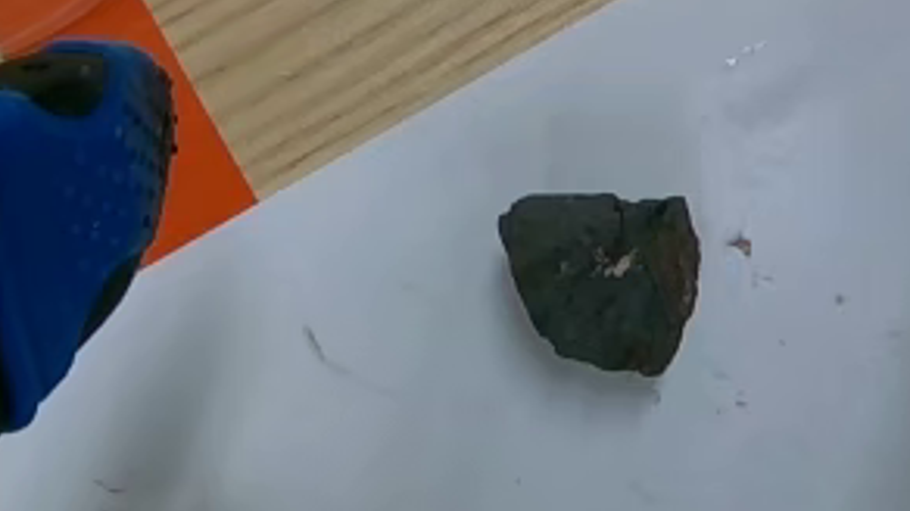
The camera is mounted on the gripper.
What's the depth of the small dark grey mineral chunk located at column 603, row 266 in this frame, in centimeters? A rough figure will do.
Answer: Around 15 cm.
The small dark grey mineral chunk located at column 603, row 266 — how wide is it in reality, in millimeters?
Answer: Around 24 mm.
